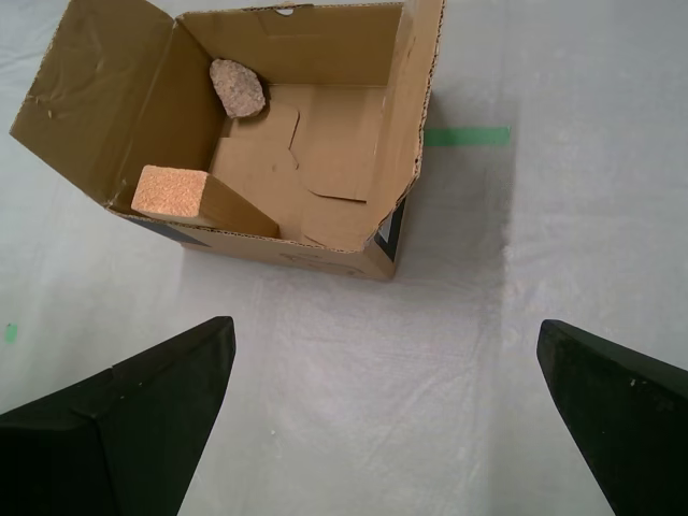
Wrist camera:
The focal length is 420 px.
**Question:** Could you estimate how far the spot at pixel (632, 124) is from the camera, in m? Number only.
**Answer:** 0.348

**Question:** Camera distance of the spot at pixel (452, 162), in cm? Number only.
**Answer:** 38.4

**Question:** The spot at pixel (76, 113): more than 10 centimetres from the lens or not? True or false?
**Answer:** true

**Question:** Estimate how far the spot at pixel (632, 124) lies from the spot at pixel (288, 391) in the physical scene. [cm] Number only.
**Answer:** 37.6

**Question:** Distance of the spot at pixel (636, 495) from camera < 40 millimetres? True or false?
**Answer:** false

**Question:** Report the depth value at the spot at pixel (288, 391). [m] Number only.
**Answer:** 0.373

